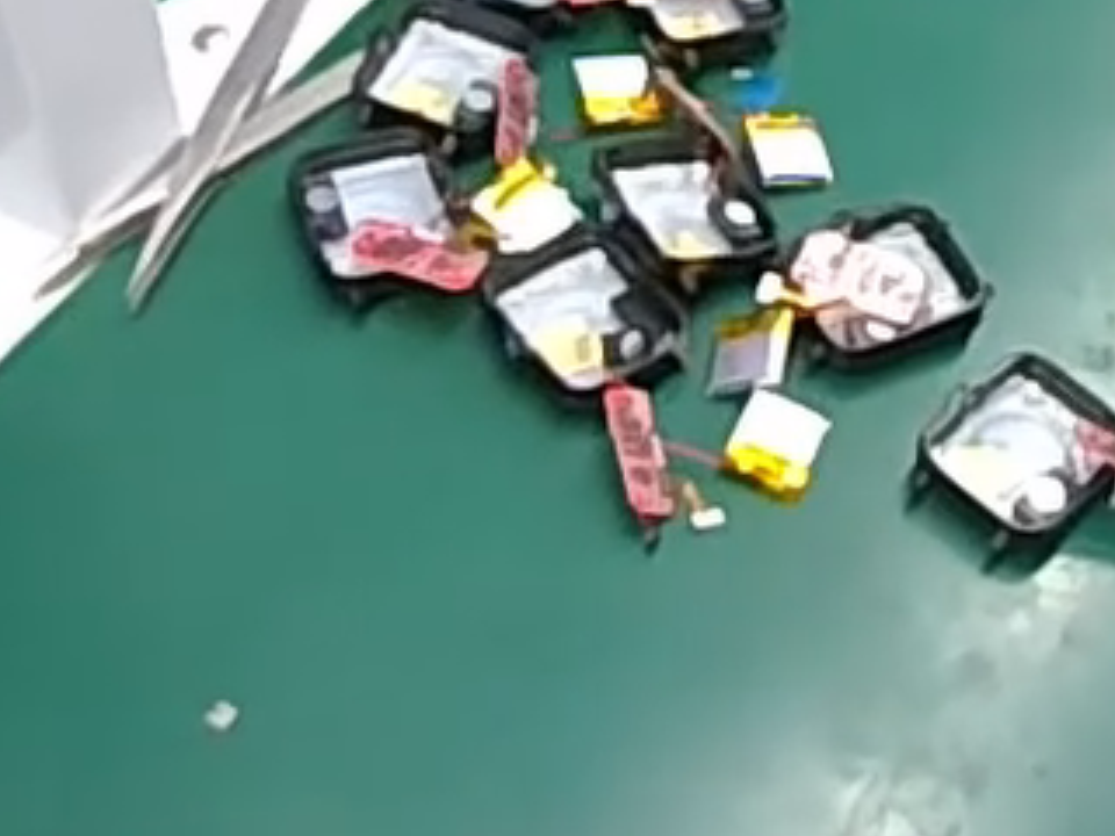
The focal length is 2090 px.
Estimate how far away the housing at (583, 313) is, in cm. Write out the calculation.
Endpoints: (574, 231), (651, 384)
Physical size ≈ 4.0 cm
Apparent size = sqrt((651 - 574)^2 + (384 - 231)^2) = 171 px
Distance from the camera = focal length * physical size / apparent size = 2090 * 4.0 / 171 = 48.9 cm
